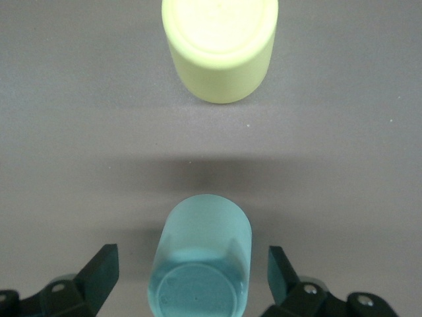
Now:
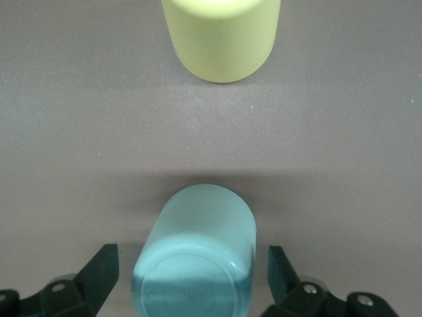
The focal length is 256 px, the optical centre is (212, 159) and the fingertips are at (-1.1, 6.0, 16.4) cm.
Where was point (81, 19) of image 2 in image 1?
[90, 43]
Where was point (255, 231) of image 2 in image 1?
[251, 236]
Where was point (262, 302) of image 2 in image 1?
[261, 297]
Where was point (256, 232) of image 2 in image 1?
[252, 237]
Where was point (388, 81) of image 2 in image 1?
[370, 102]
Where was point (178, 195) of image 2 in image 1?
[182, 205]
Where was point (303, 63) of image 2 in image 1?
[294, 86]
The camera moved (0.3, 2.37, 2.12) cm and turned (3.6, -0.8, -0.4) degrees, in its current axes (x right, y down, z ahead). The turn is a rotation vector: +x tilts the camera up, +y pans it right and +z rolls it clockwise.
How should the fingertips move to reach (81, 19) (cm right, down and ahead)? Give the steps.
Same point in image 1: (90, 43)
Lens distortion: small
Without the rotation = (90, 43) rotated by (-3.6, 0.8, 0.4) degrees = (98, 62)
Parallax in y = 62 - 19 = 43 px
Pixels from centre = 62 - 159 = -97 px
Depth = (focal length · move down - pixels from centre · move ahead) / parallax = (256 · 2.37 - (-97) · 2.12) / 43 = (606.72 - (-205.64)) / 43 = 812.36 / 43 = 18.9 cm
Right of the camera ≈ -9.8 cm
Down from the camera ≈ -10.5 cm
From the fingertips = (right, down, depth) - fingertips = (-9.8, -10.5, 18.9) - (-1.1, 6.0, 16.4) = (-8.7, -16.5, 2.5) cm
Between the fingers? no
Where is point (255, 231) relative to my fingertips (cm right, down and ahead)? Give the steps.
Same point in image 1: (251, 236)
Lens distortion: small
Without the rotation = (251, 236) rotated by (-3.6, 0.8, 0.4) degrees = (255, 254)
Parallax in y = 254 - 231 = 23 px
Pixels from centre = 254 - 159 = 95 px
Depth = (focal length · move down - pixels from centre · move ahead) / parallax = (256 · 2.37 - 95 · 2.12) / 23 = (606.72 - 201.4) / 23 = 405.32 / 23 = 17.6 cm
Right of the camera = (x - centre x) · depth / focal length = (255 - 212) · 17.6 / 256 = 3.0 cm
Down from the camera = (y - centre y) · depth / focal length = (231 - 159) · 17.6 / 256 = 5.0 cm
From the fingertips = (right, down, depth) - fingertips = (3.0, 5.0, 17.6) - (-1.1, 6.0, 16.4) = (4.1, -1.0, 1.2) cm
Between the fingers? maybe
